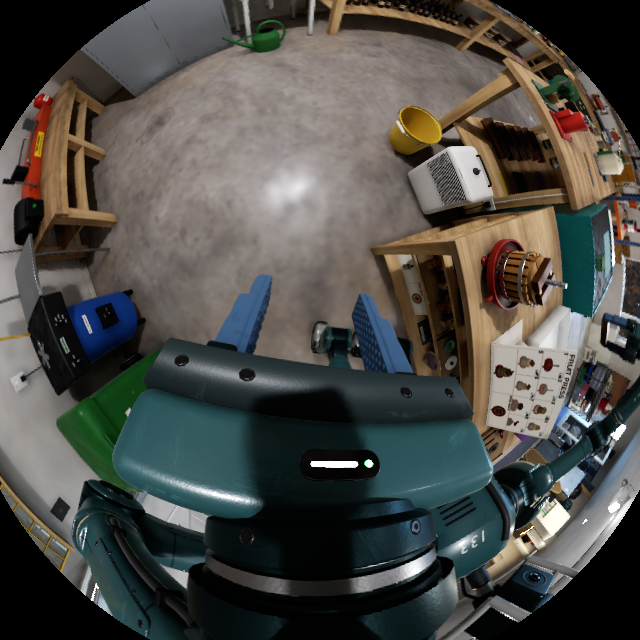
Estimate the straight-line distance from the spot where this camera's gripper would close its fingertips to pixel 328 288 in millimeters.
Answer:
1109

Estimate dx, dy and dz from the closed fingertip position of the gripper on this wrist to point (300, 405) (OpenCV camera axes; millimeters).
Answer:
(-1, 39, -98)

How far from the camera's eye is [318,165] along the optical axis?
40.93 inches

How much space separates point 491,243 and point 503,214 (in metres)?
0.580

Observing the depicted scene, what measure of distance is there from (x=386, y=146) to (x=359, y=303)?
145.5cm

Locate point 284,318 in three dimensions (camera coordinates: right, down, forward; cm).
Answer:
(-20.8, -0.9, 126.6)

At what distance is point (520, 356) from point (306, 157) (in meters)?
1.373

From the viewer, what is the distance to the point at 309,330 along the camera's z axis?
1303 mm

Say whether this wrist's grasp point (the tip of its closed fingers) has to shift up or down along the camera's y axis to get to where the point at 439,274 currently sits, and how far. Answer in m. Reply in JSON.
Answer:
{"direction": "up", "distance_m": 0.191}

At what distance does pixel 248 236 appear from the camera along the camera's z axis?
111.5 centimetres

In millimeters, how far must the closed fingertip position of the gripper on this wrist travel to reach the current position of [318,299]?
1111

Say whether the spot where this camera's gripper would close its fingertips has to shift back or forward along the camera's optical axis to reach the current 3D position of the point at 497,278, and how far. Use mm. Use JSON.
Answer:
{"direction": "forward", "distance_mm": 277}

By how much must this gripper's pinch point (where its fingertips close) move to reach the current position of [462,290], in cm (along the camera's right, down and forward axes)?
(38.5, -6.2, 34.2)

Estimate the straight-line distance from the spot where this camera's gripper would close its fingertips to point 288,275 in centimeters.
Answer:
108.9

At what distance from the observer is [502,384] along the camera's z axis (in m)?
0.540

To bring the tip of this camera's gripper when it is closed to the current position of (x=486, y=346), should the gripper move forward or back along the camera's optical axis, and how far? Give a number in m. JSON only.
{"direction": "forward", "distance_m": 0.387}

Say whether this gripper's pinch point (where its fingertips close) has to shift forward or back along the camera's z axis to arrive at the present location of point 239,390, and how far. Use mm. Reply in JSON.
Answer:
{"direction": "back", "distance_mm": 99}

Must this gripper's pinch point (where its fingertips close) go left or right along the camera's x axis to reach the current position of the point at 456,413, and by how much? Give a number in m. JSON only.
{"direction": "right", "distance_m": 0.052}

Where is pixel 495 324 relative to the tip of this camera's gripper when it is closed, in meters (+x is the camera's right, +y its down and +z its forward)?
(0.546, 0.030, 0.370)

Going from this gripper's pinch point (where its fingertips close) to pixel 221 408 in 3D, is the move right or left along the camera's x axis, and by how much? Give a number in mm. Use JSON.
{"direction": "left", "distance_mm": 20}
